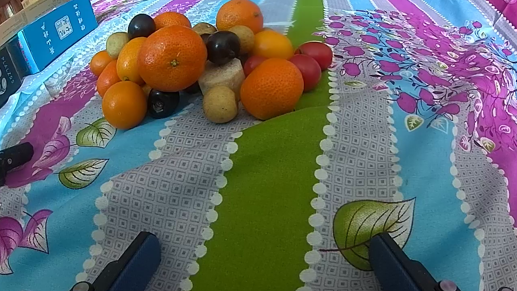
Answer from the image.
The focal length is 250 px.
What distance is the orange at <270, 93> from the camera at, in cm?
14.3
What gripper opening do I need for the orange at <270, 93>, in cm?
4.2
